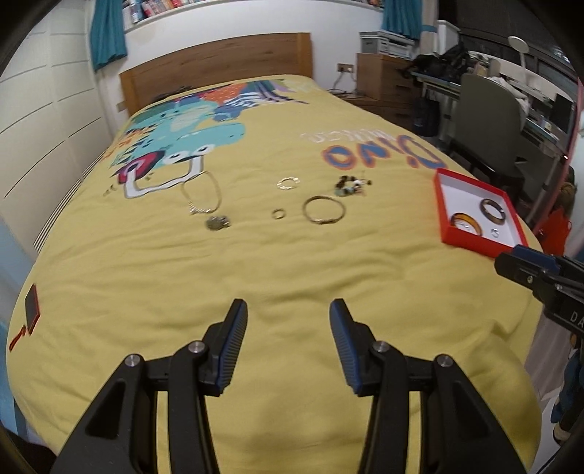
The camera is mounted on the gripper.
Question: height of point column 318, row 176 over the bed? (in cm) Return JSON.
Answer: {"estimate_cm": 0.0}

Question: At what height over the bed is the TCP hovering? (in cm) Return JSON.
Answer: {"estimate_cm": 11.7}

